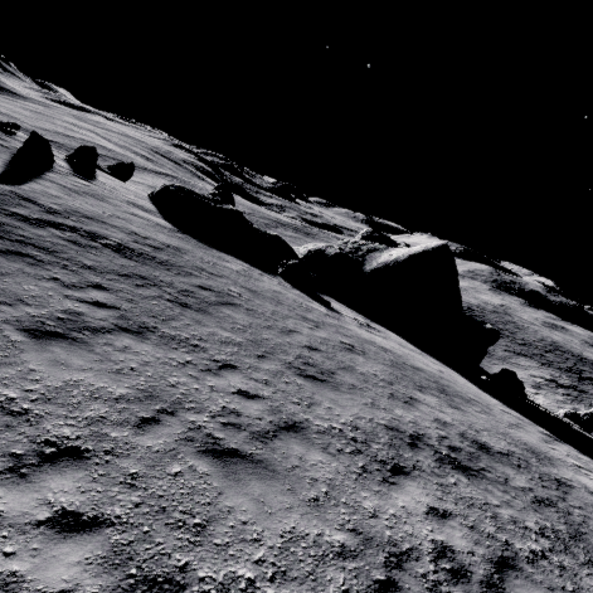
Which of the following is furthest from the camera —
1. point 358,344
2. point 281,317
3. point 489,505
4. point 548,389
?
point 548,389

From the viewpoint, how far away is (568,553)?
772cm

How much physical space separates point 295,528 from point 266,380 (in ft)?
12.7

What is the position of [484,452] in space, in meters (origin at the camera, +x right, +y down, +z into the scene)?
(4.82, 4.00, 10.44)

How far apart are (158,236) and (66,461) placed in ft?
42.8

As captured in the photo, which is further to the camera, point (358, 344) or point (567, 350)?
point (567, 350)

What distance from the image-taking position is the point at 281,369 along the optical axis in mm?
10093

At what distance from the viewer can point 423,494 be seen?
762cm

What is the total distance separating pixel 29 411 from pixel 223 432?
2.86 m

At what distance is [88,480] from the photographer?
5.11m

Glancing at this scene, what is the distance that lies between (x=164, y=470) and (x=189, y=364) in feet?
10.1

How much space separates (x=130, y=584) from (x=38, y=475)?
175 cm

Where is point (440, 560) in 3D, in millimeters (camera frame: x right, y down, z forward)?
(2155, 3956, 6158)

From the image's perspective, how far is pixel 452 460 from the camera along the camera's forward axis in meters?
9.35

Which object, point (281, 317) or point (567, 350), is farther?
point (567, 350)

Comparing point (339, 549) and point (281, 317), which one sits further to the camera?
point (281, 317)

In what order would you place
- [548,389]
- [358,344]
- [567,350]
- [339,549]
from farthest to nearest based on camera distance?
[567,350]
[548,389]
[358,344]
[339,549]

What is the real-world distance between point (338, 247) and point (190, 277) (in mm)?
16789

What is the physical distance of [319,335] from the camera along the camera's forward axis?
13721mm

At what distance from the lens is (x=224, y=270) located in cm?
1643

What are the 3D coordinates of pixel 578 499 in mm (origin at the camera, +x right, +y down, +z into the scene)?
(7018, 5033, 10124)

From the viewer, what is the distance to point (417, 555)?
607cm

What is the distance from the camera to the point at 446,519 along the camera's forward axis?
23.6ft
